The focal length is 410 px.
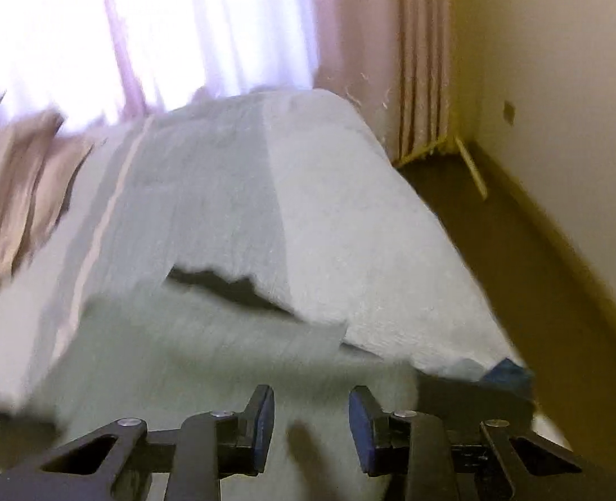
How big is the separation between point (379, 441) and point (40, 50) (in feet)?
5.68

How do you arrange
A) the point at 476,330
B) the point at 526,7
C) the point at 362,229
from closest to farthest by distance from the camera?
the point at 476,330 → the point at 362,229 → the point at 526,7

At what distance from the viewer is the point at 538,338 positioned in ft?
3.49

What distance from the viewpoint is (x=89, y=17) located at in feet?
3.92

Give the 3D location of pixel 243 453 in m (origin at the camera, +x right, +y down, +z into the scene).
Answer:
(-0.014, 0.045, 0.086)

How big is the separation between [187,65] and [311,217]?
1025 millimetres

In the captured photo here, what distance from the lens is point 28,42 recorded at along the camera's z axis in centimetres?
120.4

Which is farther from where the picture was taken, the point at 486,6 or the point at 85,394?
the point at 486,6

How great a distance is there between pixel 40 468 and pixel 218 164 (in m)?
0.76

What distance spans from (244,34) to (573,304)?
1378mm

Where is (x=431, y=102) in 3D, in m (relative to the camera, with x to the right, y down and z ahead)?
(0.453, -0.555, 1.458)

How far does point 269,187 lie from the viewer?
697 mm

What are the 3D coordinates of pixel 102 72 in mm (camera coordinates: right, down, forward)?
(-733, -663, 1316)

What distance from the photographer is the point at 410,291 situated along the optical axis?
49.4cm

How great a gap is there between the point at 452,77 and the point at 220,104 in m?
0.89

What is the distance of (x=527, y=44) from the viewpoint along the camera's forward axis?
3.829 ft

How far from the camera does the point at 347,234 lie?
0.59 m

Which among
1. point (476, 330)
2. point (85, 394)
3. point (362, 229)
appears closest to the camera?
point (85, 394)

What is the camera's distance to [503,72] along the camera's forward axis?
1339mm

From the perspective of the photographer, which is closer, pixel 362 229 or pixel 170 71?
pixel 362 229

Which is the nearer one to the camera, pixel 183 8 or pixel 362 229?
pixel 362 229

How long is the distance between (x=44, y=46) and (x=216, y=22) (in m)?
0.66

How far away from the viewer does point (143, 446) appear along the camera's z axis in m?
0.08
